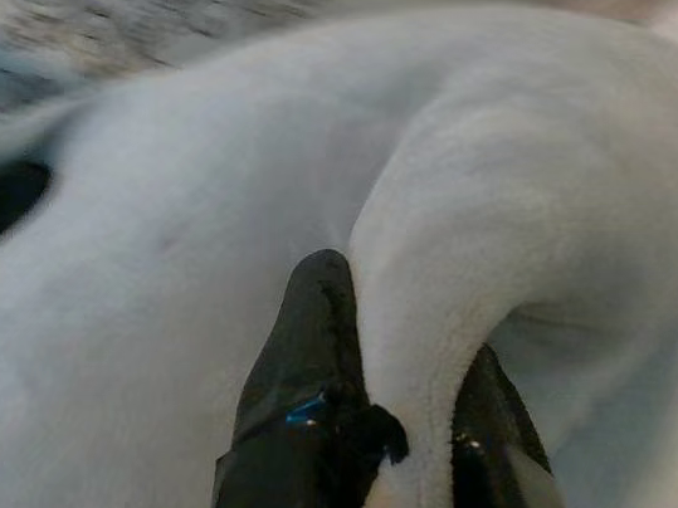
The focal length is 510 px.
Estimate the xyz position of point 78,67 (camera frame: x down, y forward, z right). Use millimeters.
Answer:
(-100, 264, -140)

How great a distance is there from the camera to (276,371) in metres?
0.064

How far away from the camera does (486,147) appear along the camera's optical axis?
0.077m

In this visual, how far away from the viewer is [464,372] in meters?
0.063

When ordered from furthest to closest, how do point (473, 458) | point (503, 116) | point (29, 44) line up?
point (29, 44) → point (503, 116) → point (473, 458)

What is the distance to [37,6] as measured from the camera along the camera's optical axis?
25.4 centimetres

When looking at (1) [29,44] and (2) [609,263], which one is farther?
(1) [29,44]

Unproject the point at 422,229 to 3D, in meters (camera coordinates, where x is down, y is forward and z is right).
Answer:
(-0.003, 0.069, 0.011)

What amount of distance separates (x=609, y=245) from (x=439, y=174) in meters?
0.027

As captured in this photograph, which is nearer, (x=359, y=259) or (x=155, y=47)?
(x=359, y=259)

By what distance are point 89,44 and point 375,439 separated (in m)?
0.285

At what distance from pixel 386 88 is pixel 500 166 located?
0.050 m

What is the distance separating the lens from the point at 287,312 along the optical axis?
2.82 inches

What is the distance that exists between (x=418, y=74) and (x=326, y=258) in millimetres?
58

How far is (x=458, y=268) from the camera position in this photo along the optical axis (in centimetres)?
6.5

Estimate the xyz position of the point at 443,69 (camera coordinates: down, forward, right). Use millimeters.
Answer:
(-40, 110, 23)

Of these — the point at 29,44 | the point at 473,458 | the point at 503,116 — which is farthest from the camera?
the point at 29,44

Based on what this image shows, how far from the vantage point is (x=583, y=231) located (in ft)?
0.232

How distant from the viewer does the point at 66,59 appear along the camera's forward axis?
26.1 centimetres

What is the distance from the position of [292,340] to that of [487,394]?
2.5 cm

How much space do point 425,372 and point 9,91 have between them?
27.7cm

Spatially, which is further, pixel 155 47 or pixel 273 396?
pixel 155 47

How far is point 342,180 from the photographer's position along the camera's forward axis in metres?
0.112
